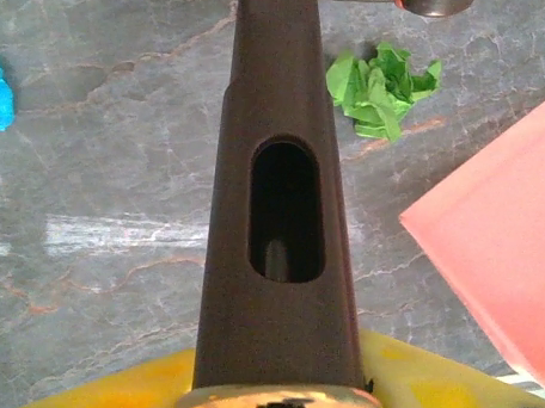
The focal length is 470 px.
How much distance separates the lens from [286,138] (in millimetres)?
82

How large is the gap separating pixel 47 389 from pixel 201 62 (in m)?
0.19

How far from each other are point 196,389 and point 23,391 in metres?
0.24

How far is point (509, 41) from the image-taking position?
0.27 meters

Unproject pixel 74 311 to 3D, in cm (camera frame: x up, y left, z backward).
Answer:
(-5.7, 10.4, -24.8)

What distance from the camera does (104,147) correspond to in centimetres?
22.3

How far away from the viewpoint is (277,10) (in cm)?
10.2

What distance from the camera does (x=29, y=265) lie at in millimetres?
232

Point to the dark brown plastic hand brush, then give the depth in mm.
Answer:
(275, 195), 80 mm

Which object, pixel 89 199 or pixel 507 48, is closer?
pixel 89 199

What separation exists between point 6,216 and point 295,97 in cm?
18.9

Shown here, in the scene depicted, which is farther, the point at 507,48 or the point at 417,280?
the point at 417,280

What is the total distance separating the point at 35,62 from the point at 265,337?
19.0 cm

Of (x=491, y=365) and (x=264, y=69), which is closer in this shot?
(x=264, y=69)

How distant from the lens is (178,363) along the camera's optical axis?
0.08 m

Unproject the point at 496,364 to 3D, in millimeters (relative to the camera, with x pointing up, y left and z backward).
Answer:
(-121, -169, -357)

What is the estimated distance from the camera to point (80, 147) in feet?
0.72

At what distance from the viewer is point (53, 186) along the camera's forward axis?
223mm
